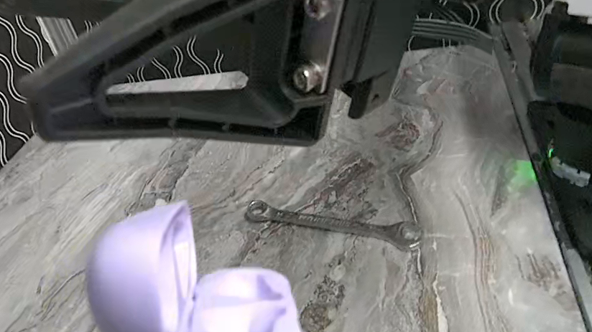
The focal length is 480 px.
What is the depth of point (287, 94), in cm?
13.3
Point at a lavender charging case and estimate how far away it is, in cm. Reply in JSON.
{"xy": [221, 323], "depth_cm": 8.2}
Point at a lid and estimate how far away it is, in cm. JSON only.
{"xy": [140, 269], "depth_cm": 8.0}
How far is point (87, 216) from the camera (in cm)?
59.1
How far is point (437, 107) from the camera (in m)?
0.58
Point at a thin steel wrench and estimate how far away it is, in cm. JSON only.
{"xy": [403, 233], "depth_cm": 44.5}
